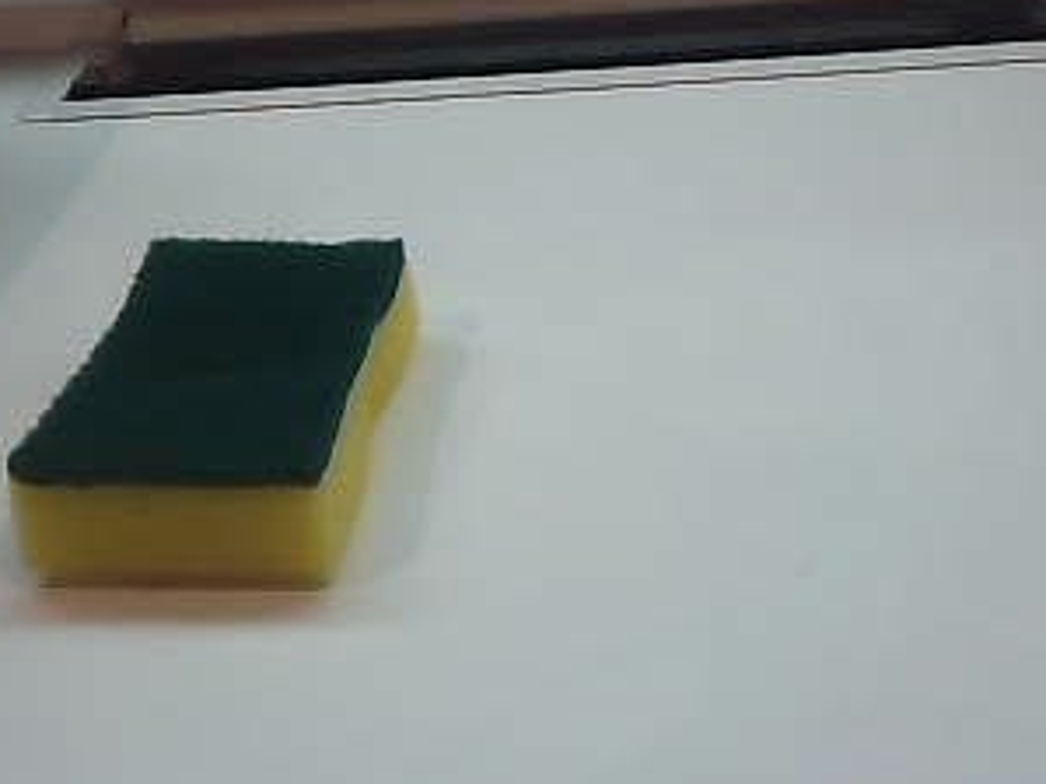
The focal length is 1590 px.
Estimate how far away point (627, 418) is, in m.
0.390
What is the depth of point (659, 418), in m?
0.389
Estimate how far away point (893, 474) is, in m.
0.364
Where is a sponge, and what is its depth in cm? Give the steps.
Pixel: (225, 411)
Opposite edges: (43, 413), (386, 413)
Span in the image = 386 - 43 = 343 px
Real span ≈ 7.9 cm
Depth = focal length · real span / span in the image = 1590 · 7.9 / 343 = 36.6 cm
